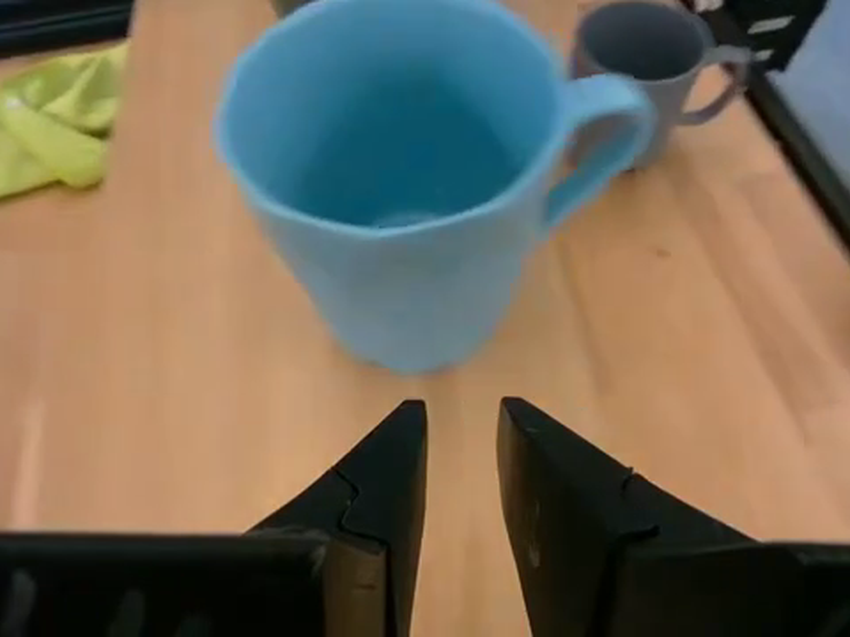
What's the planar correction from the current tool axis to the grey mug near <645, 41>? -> 15.0 cm right; 10.5 cm up
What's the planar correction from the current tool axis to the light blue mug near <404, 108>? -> 1.3 cm left; 5.8 cm up
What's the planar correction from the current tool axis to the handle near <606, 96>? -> 4.2 cm right; 6.1 cm up
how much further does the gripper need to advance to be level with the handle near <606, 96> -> Approx. 7.0 cm
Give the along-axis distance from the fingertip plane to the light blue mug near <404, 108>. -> Approx. 9.8 cm
